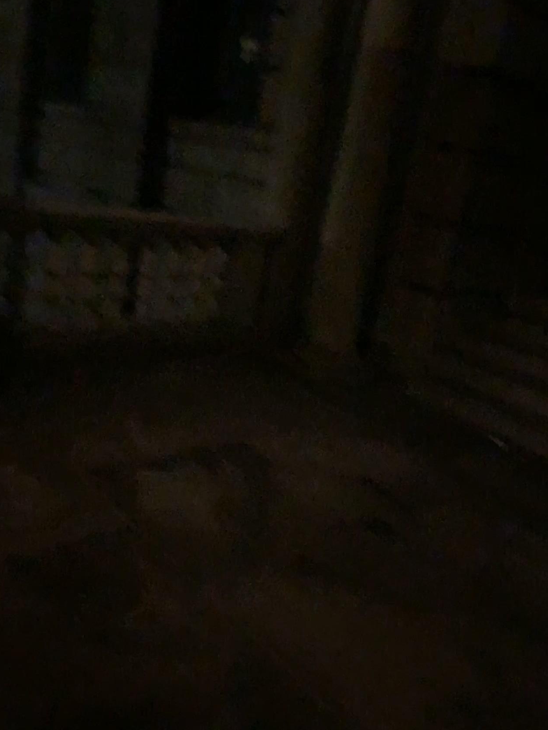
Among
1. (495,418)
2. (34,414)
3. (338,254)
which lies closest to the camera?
(34,414)

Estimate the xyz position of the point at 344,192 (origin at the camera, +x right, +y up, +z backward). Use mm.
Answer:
(500, 1217, -4846)

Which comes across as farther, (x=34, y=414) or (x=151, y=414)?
(x=151, y=414)

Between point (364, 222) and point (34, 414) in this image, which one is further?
point (364, 222)

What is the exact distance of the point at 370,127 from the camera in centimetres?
473

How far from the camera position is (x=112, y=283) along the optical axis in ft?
15.1

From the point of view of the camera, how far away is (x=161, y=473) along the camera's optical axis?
3.29 m

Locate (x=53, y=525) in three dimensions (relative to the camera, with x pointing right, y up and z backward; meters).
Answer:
(-0.85, -0.62, -2.71)

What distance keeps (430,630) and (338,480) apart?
1157 millimetres

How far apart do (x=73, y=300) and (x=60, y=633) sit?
2.68m

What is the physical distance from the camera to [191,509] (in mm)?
3010

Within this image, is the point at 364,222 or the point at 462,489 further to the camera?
the point at 364,222

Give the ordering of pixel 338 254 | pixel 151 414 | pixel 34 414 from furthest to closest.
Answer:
pixel 338 254 → pixel 151 414 → pixel 34 414

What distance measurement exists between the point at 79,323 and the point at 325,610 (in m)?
2.73

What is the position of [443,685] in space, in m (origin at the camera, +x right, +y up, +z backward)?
(0.53, -1.01, -2.21)

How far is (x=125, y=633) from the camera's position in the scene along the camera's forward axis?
2188 mm

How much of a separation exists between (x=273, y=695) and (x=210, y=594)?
19.3 inches

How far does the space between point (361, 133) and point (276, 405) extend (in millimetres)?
1972

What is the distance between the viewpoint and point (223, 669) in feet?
6.93

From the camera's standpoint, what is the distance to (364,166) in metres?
4.77

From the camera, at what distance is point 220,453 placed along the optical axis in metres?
3.62

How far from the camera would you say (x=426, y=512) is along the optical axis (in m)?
3.37

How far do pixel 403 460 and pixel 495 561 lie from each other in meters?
0.99
